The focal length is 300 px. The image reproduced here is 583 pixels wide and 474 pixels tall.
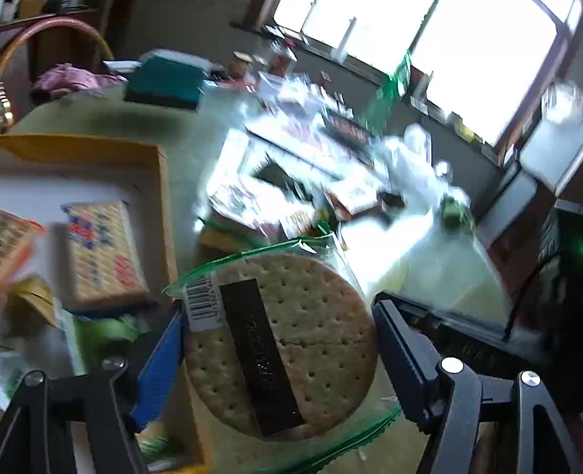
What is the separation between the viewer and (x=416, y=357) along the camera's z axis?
0.078 meters

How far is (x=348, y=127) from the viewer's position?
0.770 meters

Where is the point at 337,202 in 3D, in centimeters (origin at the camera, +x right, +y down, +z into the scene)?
(6.5, -4.8, 41.3)

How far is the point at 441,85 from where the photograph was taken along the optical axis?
1.426 metres

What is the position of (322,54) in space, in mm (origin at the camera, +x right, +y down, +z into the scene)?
(177, -983, 1388)

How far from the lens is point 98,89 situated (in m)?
0.420

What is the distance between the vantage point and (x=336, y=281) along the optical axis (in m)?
0.111

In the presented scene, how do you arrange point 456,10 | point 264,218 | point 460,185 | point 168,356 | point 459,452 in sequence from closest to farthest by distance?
point 459,452 < point 168,356 < point 264,218 < point 456,10 < point 460,185

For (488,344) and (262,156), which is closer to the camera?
(488,344)

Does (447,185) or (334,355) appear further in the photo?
(447,185)

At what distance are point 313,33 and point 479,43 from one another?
3.303ft

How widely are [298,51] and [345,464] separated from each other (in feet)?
5.520

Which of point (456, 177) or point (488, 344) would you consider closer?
point (488, 344)

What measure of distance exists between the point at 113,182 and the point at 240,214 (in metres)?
0.145

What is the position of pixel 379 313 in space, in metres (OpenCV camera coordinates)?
(0.032, 0.028, 0.104)

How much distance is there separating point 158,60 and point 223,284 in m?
0.457

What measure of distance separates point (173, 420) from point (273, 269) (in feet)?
0.401

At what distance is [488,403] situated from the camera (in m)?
0.060

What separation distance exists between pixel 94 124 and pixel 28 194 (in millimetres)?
210

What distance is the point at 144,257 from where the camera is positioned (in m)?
0.228

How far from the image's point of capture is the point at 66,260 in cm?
19.2

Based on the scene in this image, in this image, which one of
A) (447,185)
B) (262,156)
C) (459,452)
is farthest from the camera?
(447,185)

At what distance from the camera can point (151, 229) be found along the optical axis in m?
0.251
